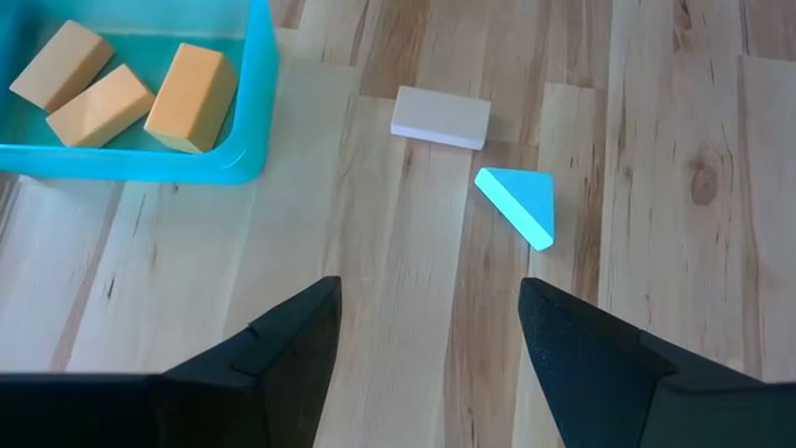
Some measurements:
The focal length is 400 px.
which vertical way in the frame should the gripper move to line up with the tan bar? up
Would you say the teal wedge sits to the right of the claw? (yes/no) yes
What direction should the gripper shift laterally to get closer to the tan bar? left
To be placed on the teal wedge, does the tan bar have to go down or up in the frame? down
